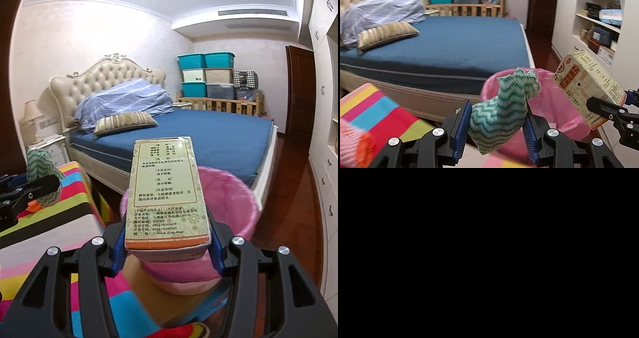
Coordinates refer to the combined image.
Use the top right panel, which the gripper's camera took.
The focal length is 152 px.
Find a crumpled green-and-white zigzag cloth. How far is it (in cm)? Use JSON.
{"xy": [498, 115], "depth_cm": 9.1}
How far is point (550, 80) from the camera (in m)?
0.400
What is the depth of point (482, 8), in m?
2.902
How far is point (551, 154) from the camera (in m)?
0.064
